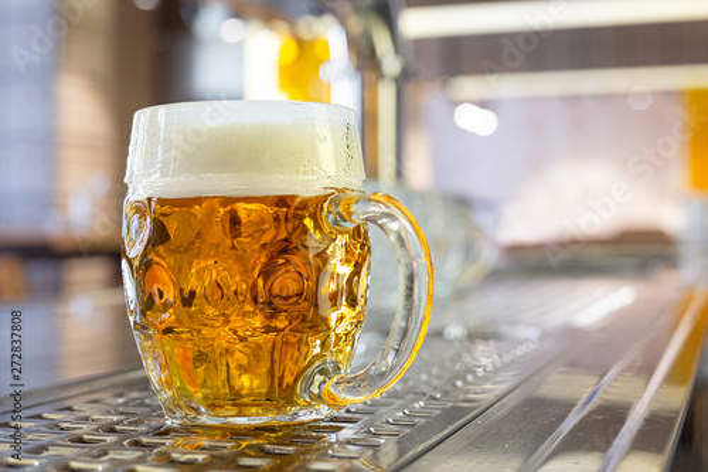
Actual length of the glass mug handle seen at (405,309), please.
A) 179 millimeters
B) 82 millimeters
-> B
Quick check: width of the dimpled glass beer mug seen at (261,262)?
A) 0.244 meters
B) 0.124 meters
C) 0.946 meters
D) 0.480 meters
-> B
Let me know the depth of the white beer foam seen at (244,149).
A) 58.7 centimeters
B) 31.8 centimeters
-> A
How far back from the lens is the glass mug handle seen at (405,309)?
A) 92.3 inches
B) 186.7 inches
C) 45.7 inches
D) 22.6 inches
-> D
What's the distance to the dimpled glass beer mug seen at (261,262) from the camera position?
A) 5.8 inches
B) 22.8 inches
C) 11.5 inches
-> B
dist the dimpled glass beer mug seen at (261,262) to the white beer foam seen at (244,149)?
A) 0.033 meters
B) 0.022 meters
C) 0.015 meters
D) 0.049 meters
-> D
